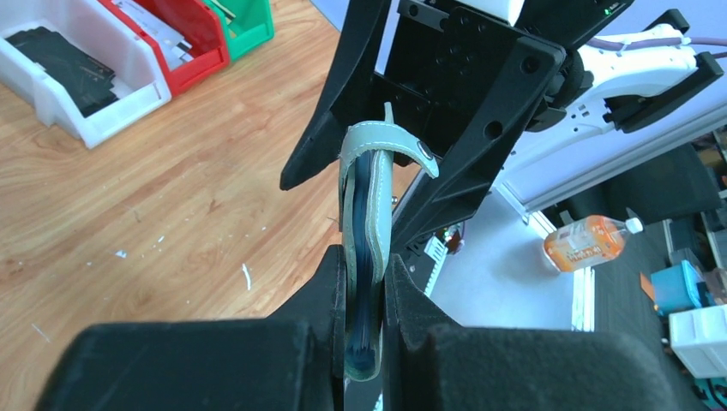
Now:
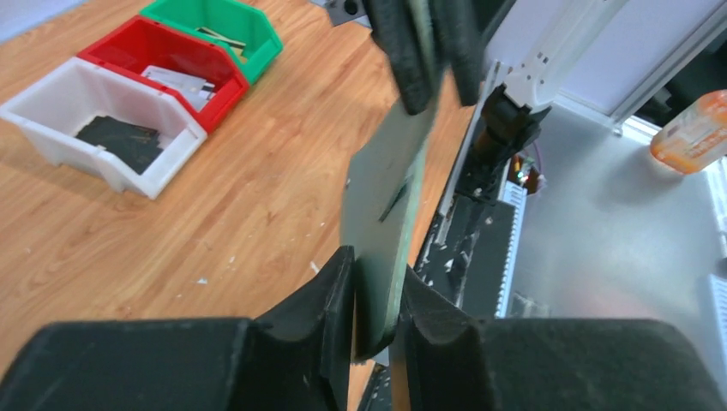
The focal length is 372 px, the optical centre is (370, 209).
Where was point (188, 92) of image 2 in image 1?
[163, 44]
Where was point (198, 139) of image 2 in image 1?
[161, 100]
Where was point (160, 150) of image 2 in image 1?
[114, 96]
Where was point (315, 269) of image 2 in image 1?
[245, 272]
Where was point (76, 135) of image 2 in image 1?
[7, 38]
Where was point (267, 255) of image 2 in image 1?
[199, 245]
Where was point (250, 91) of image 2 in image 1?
[228, 67]
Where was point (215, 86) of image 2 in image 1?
[192, 48]
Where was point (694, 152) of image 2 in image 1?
[573, 257]
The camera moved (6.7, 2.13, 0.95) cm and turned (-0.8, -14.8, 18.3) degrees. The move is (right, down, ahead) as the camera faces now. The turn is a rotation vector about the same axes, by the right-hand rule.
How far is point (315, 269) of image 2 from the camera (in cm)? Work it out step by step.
Match in image 1: (245, 272)
Lens distortion: small
Without the rotation = (245, 272) rotated by (0.8, 14.8, -18.3) degrees = (368, 284)
Parallax in x = 368 - 315 = 53 px
Pixels from centre = 368 - 370 = -2 px
Depth = (focal length * move right - pixels from centre * move ahead) / parallax = (372 * 6.7 - (-2) * 0.95) / 53 = (2492.4 - (-1.9)) / 53 = 2494.3 / 53 = 47.1 cm
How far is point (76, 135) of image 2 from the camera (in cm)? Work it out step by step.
Match in image 1: (7, 38)
Lens distortion: small
Without the rotation = (7, 38) rotated by (0.8, 14.8, -18.3) degrees = (131, 152)
Parallax in x = 131 - 76 = 55 px
Pixels from centre = 131 - 370 = -239 px
Depth = (focal length * move right - pixels from centre * move ahead) / parallax = (372 * 6.7 - (-239) * 0.95) / 55 = (2492.4 - (-227.05)) / 55 = 2719.45 / 55 = 49.4 cm
